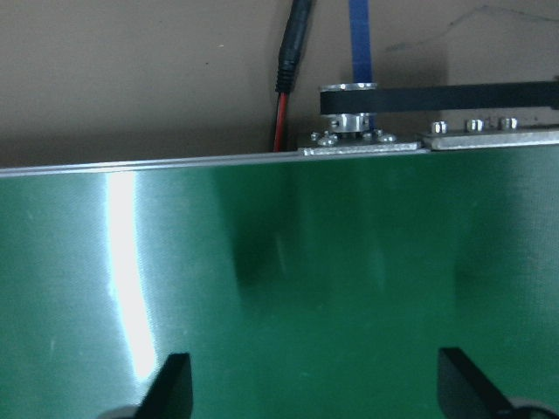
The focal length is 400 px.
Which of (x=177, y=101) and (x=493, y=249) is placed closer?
(x=493, y=249)

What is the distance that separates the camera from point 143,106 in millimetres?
221

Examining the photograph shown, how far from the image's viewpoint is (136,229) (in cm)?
16.8

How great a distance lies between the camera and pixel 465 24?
21.2cm

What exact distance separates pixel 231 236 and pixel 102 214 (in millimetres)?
54

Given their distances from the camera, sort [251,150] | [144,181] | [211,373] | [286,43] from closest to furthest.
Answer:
[144,181], [211,373], [286,43], [251,150]

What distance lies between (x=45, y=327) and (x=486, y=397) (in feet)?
0.58

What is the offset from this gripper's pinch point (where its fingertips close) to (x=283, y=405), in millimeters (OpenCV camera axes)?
(-11, 33, 29)

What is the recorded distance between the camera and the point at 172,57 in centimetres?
21.5

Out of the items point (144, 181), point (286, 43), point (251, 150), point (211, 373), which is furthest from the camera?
point (251, 150)

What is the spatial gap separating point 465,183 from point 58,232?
0.555 ft

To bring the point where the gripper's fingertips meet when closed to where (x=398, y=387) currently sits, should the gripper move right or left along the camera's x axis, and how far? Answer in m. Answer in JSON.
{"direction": "right", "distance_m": 0.042}

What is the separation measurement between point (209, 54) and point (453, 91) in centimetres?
12.5

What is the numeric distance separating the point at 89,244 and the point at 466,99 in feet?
0.55

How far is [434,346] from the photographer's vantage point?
0.18m

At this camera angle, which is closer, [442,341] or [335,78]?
[442,341]

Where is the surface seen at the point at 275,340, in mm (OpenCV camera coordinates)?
(-4, 60, 182)

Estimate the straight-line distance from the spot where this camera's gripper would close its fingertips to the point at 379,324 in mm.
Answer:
38

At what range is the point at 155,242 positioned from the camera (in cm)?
17.0

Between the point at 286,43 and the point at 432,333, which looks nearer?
the point at 432,333

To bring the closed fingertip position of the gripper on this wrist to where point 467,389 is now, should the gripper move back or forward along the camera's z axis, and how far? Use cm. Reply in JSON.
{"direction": "back", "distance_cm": 3.8}

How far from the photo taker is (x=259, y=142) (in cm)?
22.6

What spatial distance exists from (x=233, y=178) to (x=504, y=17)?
0.17 m

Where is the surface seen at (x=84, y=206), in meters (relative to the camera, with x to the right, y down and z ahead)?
(-0.083, 0.000, 0.166)

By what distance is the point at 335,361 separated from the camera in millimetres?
184

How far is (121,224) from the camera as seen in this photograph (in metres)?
0.17

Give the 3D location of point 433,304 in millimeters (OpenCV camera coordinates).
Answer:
(66, 43, 178)
